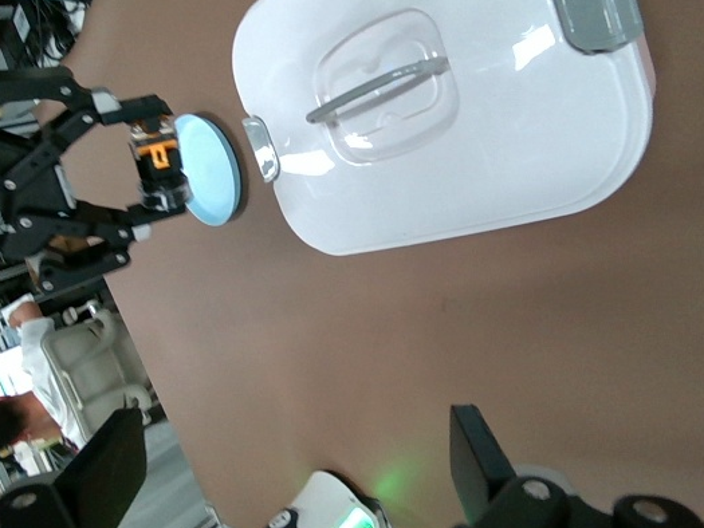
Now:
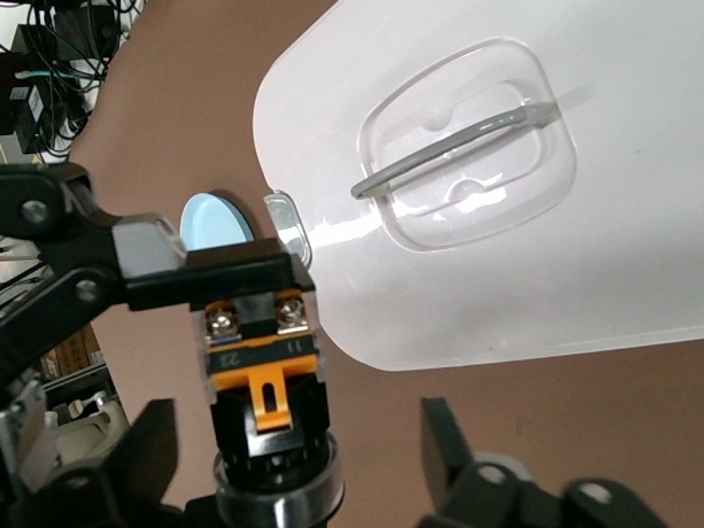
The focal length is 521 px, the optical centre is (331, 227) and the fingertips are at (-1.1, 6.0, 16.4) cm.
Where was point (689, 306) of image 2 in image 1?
[524, 199]
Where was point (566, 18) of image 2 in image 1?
out of view
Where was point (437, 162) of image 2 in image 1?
[369, 97]
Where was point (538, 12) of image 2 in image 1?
out of view
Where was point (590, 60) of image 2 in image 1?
[468, 30]
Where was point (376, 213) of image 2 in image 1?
[327, 135]
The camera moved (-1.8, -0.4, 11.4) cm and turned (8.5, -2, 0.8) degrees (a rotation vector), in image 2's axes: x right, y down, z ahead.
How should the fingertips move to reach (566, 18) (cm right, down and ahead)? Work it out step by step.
In image 1: out of view, so can't triangulate
Depth ≈ 23.4 cm
Right of the camera ≈ 10.7 cm
Down from the camera ≈ -9.5 cm
Offset = (right, down, depth) − fingertips = (10.7, -9.5, 23.4) − (-1.1, 6.0, 16.4) = (11.8, -15.5, 7.0) cm
Between the fingers? no
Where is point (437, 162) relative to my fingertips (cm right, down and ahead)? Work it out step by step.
In image 1: (369, 97)
Lens distortion: small
With the camera's turn undone = (369, 97) rotated by (-8.5, 2, -0.8) degrees = (385, 176)
Shift in x = 385 − 437 = -52 px
Pixels from centre = 385 − 331 = 54 px
Depth = (focal length × move right − pixels from centre × move ahead) ÷ shift = (521 × (-1.8) − 54 × 11.4) ÷ (-52) = (-937.8 − 615.6) ÷ (-52) = -1553.4 ÷ (-52) = 29.9 cm
Right of the camera = (x − centre x) × depth ÷ focal length = (437 − 331) × 29.9 ÷ 521 = 6.1 cm
Down from the camera = (y − centre y) × depth ÷ focal length = (162 − 227) × 29.9 ÷ 521 = -3.7 cm
Offset = (right, down, depth) − fingertips = (6.1, -3.7, 29.9) − (-1.1, 6.0, 16.4) = (7.2, -9.7, 13.5) cm
Between the fingers? no
